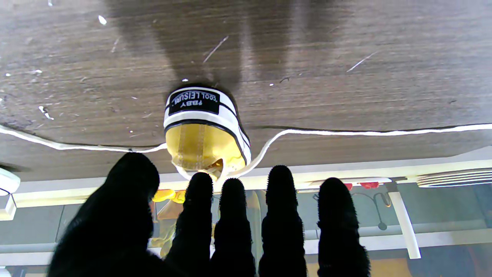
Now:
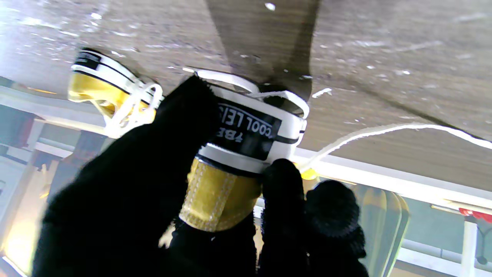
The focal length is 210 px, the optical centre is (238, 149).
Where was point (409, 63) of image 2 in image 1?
[18, 59]
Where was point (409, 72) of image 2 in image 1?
[39, 69]
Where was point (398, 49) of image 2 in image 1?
out of view
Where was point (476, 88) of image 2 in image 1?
[112, 68]
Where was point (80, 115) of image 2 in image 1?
out of view
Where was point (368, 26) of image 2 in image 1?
out of view
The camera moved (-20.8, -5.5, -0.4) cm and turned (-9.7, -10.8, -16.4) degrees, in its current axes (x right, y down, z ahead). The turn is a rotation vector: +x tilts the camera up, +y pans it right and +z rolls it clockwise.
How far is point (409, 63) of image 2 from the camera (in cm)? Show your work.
In image 1: (18, 59)
Lens distortion: too large to triangulate
Depth by eye: about 14.2 cm
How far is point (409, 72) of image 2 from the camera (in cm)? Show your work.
In image 1: (39, 69)
Lens distortion: small
Corrected for the turn = (39, 69) rotated by (9.7, 10.8, 16.4) degrees = (121, -7)
Disparity in x = 121 - 409 = -288 px
Pixels from centre = 121 - 238 = -117 px
Depth = (focal length * move right - pixels from centre * move ahead) / disparity = (210 * (-20.8) - (-117) * (-0.4)) / (-288) = (-4368 - 46.8) / (-288) = -4414.8 / (-288) = 15.3 cm
